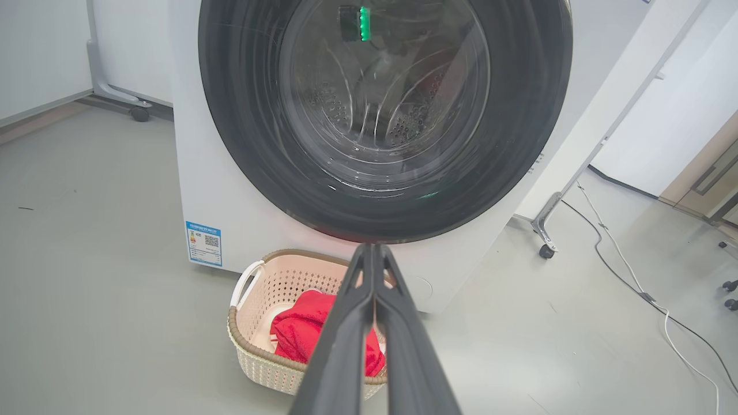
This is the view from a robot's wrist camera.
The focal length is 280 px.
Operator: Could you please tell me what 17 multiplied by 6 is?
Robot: 17 multiplied by 6 is 102.
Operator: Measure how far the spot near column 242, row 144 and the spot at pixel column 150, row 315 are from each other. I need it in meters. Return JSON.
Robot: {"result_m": 0.344}
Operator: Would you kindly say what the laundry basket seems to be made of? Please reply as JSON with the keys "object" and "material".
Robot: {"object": "laundry basket", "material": "plastic"}
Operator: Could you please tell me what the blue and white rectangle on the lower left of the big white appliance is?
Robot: A label sticker
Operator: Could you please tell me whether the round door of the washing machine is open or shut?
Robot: The round door of the washing machine appears to be shut.
